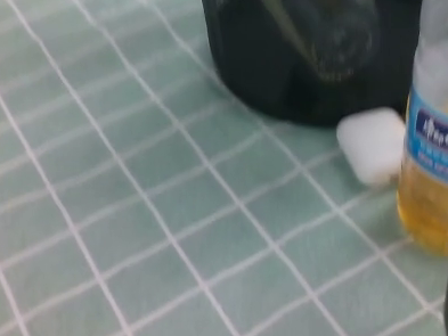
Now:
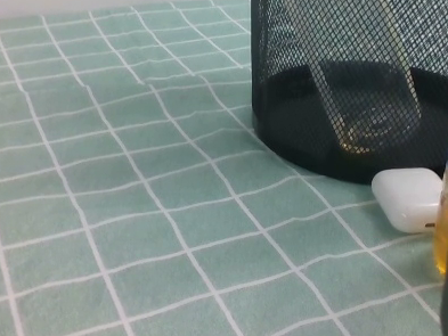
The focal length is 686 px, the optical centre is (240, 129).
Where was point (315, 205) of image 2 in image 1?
[285, 165]
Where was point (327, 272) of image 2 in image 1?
[303, 245]
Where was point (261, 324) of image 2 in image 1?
[249, 313]
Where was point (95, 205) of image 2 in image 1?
[76, 199]
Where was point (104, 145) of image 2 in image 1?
[70, 116]
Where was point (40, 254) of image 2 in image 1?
[36, 267]
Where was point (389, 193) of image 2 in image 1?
[353, 144]
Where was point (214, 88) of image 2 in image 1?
[169, 19]
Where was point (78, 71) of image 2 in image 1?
[24, 14]
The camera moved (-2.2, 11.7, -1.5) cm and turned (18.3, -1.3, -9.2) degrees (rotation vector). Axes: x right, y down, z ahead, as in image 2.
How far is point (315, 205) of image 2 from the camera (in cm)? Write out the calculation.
In image 1: (285, 165)
Lens distortion: small
Without the rotation = (285, 165) rotated by (-18.3, 1.3, 9.2) degrees = (279, 405)
Disparity in y = 405 − 205 = 200 px
Pixels from centre = 405 − 129 = 276 px
Depth = (focal length × move down − pixels from centre × move ahead) / disparity = (686 × 11.7 − 276 × (-1.5)) / 200 = (8026.2 − (-414)) / 200 = 8440.2 / 200 = 42.2 cm
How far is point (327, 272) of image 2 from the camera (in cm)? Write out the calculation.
In image 1: (303, 245)
Lens distortion: small
Without the rotation = (303, 245) rotated by (-18.3, 1.3, 9.2) degrees = (286, 503)
Disparity in y = 503 − 272 = 231 px
Pixels from centre = 503 − 129 = 374 px
Depth = (focal length × move down − pixels from centre × move ahead) / disparity = (686 × 11.7 − 374 × (-1.5)) / 231 = (8026.2 − (-561)) / 231 = 8587.2 / 231 = 37.2 cm
